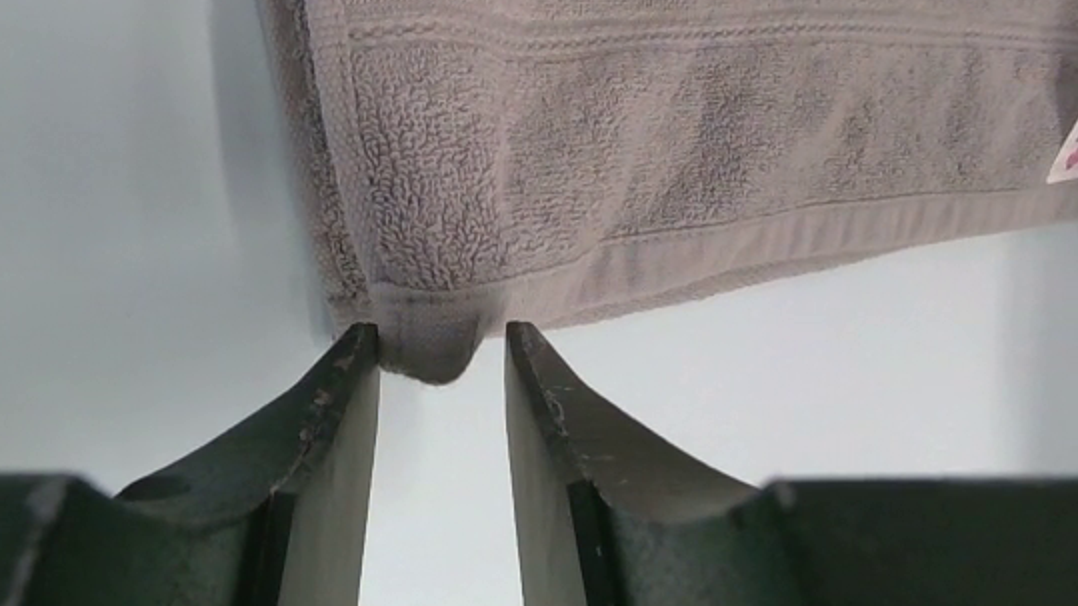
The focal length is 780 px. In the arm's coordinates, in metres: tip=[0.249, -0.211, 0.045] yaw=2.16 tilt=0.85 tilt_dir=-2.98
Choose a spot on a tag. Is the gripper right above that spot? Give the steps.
Tag: at (1067, 169)
Where the gripper would land: (406, 326)
Gap right in the image ≈ 0.274 m
Gap up in the image ≈ 0.026 m
Image right, in the arm's axes = (cos(yaw), sin(yaw)) = (cos(2.16), sin(2.16)) = (-0.556, 0.831)
Image up, in the arm's axes = (-sin(yaw), cos(yaw)) = (-0.831, -0.556)
Move = gap right × image right + gap up × image up = 0.274 × (-0.556, 0.831) + 0.026 × (-0.831, -0.556) = (-0.174, 0.213) m
Target = tip + move = (0.249, -0.211) + (-0.174, 0.213) = (0.075, 0.002) m
Distance to move = √((-0.174)² + 0.213²) = 0.275 m
Lined up (within 0.02 m)? 0.275 ≥ 0.02, so no
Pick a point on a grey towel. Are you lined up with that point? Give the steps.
Grey towel: at (639, 35)
Where the gripper would land: (406, 326)
Gap right in the image ≈ 0.072 m
Gap up in the image ≈ 0.063 m
Image right, in the arm's axes = (cos(yaw), sin(yaw)) = (cos(2.16), sin(2.16)) = (-0.556, 0.831)
Image up, in the arm's axes = (-sin(yaw), cos(yaw)) = (-0.831, -0.556)
Move = gap right × image right + gap up × image up = 0.072 × (-0.556, 0.831) + 0.063 × (-0.831, -0.556) = (-0.092, 0.025) m
Target = tip + move = (0.249, -0.211) + (-0.092, 0.025) = (0.157, -0.186) m
Distance to move = √((-0.092)² + 0.025²) = 0.095 m
Lined up (within 0.02 m)? 0.095 ≥ 0.02, so no
